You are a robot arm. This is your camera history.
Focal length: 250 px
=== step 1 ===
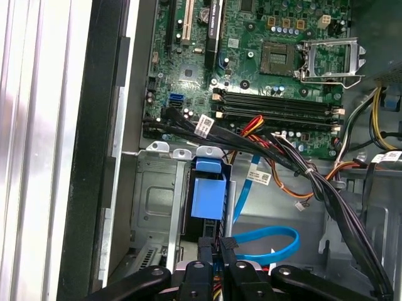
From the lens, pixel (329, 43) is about 30.3 centimeters away.
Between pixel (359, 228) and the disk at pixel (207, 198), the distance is 14.9 centimeters.
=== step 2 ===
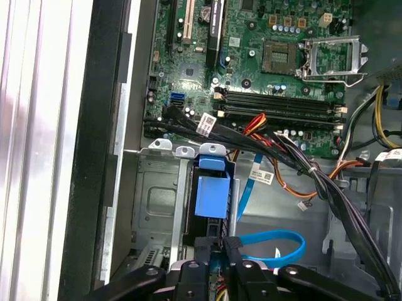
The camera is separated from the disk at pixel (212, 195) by 16.3 centimeters.
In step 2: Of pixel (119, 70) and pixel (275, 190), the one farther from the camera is pixel (275, 190).
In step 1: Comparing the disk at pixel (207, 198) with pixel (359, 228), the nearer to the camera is the disk at pixel (207, 198).
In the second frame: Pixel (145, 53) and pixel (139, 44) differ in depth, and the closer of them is pixel (139, 44).
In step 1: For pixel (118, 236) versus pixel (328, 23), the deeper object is pixel (328, 23).
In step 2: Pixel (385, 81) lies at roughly 28.9 centimeters from the camera.
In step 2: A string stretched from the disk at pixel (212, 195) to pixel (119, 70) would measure 9.7 centimeters.
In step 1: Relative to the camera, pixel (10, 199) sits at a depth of 32.0 centimeters.
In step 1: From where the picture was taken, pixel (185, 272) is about 10.9 centimeters away.
